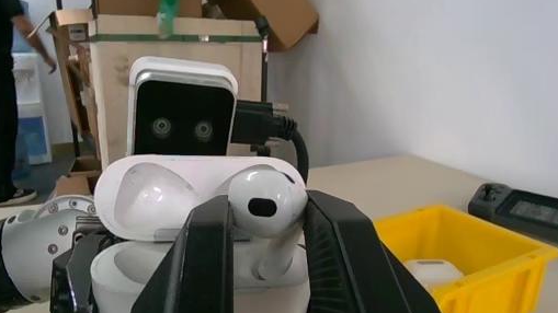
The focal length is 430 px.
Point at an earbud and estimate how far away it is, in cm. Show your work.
Location: (266, 204)
Opposite edges: (240, 230), (302, 212)
Apparent size = √((302 - 240)² + (230 - 212)²) = 65 px
Physical size ≈ 1.4 cm
Distance from the camera = focal length · physical size / apparent size = 430 · 1.4 / 65 = 9.3 cm
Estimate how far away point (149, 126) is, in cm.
18.0
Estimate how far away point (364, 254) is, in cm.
7.0
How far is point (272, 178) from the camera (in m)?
0.096
